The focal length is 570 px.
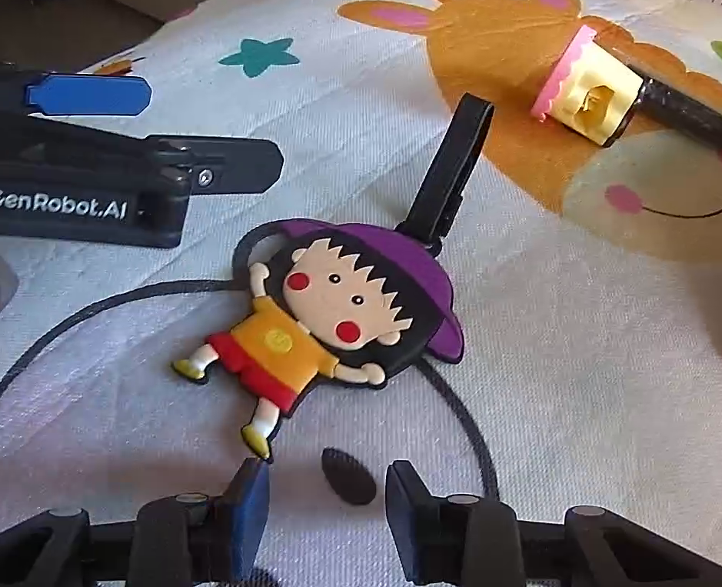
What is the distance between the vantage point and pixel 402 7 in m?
0.346

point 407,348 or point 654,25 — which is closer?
point 407,348

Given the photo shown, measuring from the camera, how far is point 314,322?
19.7cm

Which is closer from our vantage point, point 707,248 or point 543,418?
point 543,418

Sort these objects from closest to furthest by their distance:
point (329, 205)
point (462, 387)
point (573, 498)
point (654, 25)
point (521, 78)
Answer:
point (573, 498)
point (462, 387)
point (329, 205)
point (521, 78)
point (654, 25)

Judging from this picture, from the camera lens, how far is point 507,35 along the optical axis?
326mm

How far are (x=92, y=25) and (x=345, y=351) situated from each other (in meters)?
1.780

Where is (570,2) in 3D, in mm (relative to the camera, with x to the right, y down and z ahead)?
(155, -214, 362)

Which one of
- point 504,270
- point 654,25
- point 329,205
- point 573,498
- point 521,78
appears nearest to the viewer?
point 573,498

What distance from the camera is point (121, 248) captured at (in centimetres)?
23.1

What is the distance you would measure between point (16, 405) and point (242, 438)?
0.301 ft

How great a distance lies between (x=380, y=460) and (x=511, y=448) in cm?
4.2

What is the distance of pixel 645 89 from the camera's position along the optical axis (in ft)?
0.865

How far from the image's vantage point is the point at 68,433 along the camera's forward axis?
0.587 feet

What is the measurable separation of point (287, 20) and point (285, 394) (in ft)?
0.862

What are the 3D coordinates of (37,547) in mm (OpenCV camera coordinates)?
(-48, 37, 69)

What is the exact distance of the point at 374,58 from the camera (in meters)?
0.308

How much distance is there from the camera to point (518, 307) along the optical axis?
0.684ft

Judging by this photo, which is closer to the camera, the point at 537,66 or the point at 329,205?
the point at 329,205

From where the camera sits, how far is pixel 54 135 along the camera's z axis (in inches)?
4.89

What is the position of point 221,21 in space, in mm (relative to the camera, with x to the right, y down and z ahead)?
(-92, -188, 353)

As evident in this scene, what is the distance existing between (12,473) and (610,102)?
0.293 m

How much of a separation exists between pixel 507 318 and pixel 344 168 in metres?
0.102
